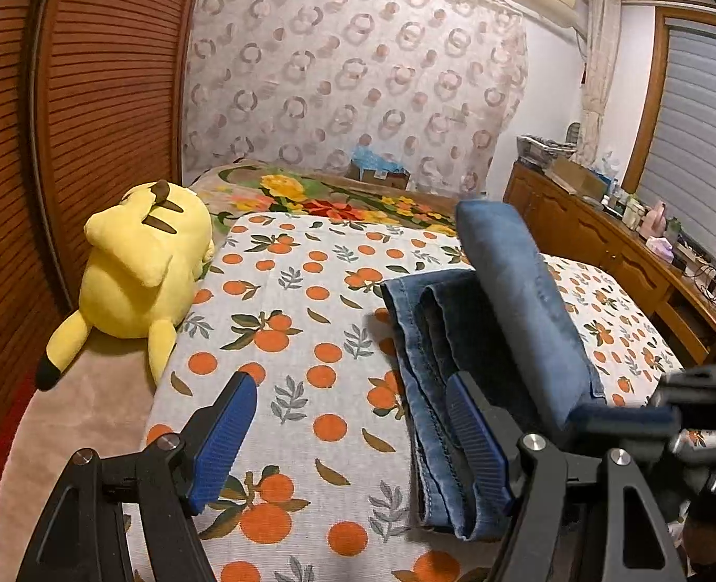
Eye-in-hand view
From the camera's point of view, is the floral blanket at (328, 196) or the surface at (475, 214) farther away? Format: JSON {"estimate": "floral blanket at (328, 196)"}
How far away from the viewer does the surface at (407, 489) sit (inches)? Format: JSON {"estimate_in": 6.5}
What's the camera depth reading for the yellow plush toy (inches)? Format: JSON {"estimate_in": 16.6}
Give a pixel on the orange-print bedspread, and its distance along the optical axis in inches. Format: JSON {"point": [296, 322], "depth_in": 10.4}
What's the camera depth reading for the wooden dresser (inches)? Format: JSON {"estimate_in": 51.0}
